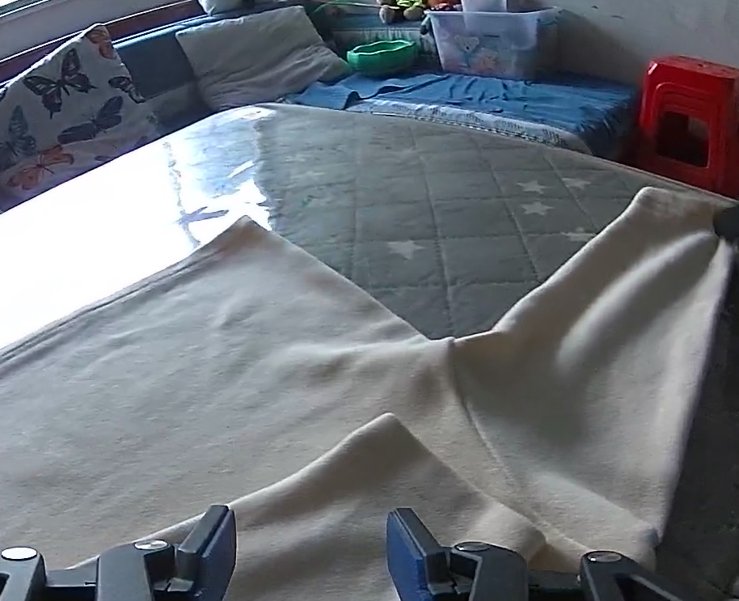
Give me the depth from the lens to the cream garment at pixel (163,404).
about 10.1 in
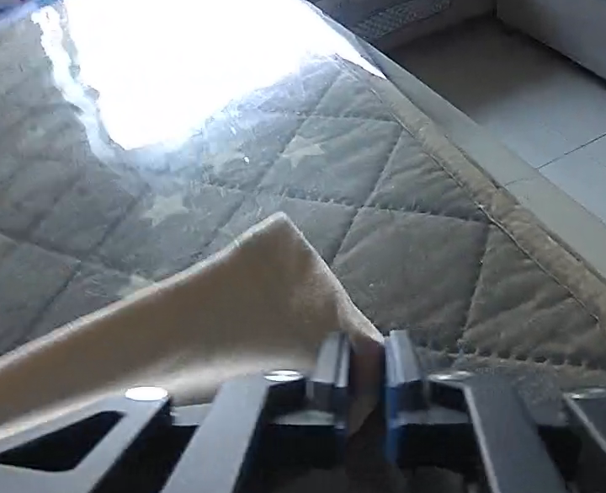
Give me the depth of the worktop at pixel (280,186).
about 9.9 in
